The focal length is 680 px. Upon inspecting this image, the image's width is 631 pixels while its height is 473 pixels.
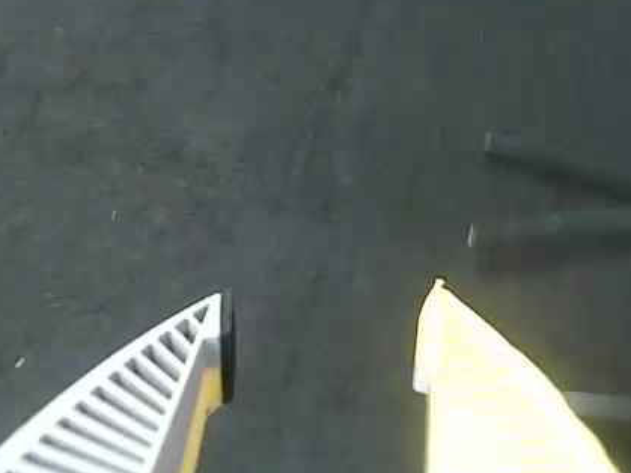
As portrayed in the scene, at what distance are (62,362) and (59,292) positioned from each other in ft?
0.081

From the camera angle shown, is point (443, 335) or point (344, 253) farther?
point (344, 253)

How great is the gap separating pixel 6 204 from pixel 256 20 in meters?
0.129

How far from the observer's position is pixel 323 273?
0.242m

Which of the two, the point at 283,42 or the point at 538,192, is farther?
the point at 283,42

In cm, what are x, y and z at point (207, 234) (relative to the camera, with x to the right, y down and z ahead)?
(-3.9, -0.1, 24.7)

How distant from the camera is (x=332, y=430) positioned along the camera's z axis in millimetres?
220

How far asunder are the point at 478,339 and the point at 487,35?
0.685 feet

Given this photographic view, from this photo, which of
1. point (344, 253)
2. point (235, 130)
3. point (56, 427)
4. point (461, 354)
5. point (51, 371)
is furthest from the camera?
point (235, 130)

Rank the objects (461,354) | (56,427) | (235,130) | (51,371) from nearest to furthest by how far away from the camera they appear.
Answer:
1. (56,427)
2. (461,354)
3. (51,371)
4. (235,130)

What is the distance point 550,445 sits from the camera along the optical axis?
0.090 meters

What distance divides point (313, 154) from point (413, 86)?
52 mm

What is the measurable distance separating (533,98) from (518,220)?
56mm

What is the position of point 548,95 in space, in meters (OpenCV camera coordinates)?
(0.093, -0.056, 0.279)

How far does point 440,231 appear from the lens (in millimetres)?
251

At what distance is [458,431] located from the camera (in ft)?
0.312

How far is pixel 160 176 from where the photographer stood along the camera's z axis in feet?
0.842

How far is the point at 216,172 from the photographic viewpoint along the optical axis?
0.847 feet

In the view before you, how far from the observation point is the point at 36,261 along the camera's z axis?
9.47 inches

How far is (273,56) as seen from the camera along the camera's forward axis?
0.284 m

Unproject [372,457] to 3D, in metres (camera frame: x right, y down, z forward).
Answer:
(0.017, 0.067, 0.217)

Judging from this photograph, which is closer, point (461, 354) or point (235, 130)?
point (461, 354)

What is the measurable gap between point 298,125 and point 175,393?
0.183 meters
